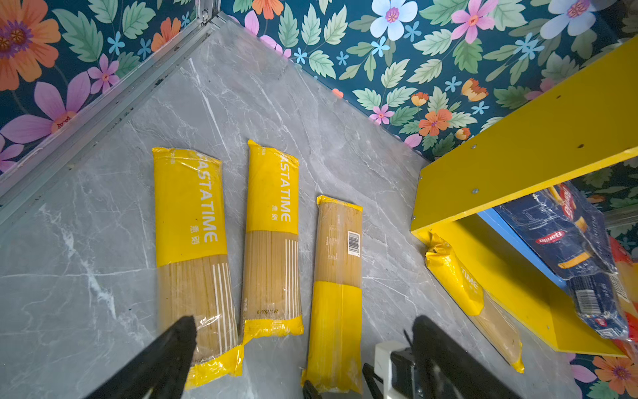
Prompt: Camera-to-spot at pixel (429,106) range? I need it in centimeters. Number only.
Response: 56.6

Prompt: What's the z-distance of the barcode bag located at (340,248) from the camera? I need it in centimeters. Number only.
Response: 35.4

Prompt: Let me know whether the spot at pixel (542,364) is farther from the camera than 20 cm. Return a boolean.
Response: True

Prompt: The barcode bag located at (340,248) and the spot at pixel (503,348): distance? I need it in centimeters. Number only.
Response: 42.3

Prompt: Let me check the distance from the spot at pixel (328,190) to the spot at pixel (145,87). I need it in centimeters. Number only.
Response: 34.9

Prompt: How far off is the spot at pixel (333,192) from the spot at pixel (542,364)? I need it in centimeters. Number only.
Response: 63.9

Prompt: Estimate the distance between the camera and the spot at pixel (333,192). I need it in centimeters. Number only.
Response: 43.8

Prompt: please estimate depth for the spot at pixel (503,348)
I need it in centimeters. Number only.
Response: 45.6

